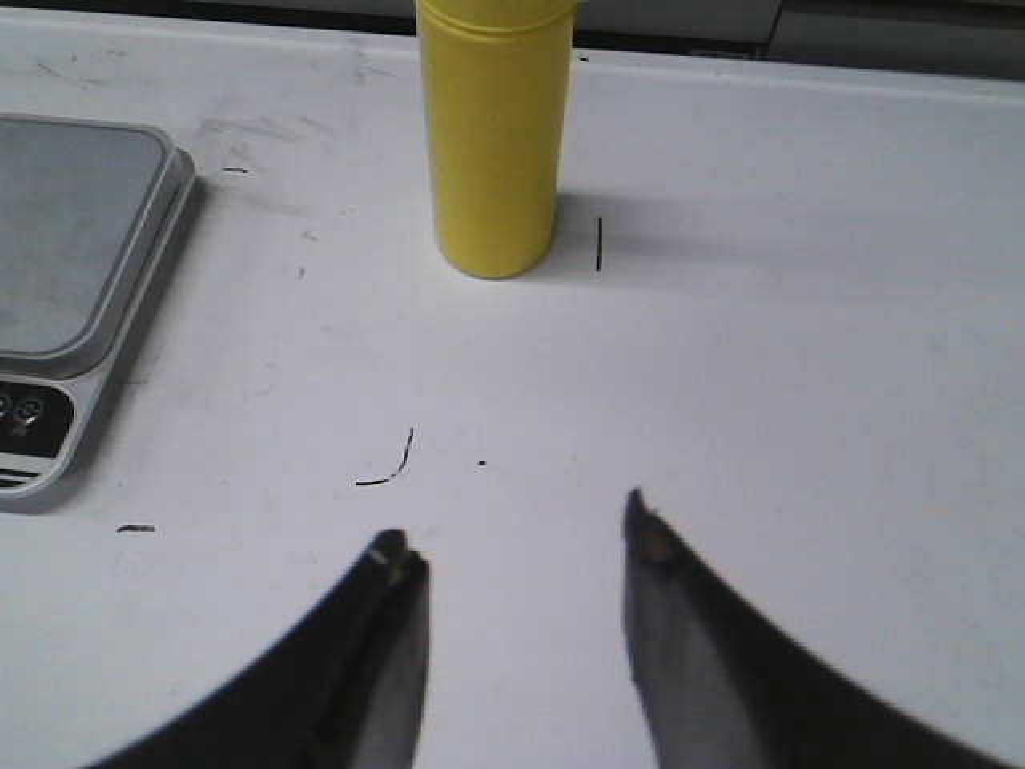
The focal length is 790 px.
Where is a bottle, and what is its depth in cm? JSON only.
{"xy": [492, 55], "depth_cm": 28.7}
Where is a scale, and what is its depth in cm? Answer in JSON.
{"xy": [93, 193], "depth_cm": 38.5}
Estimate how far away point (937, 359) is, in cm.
39.3
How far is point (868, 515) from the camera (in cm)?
34.7
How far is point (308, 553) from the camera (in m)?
0.330
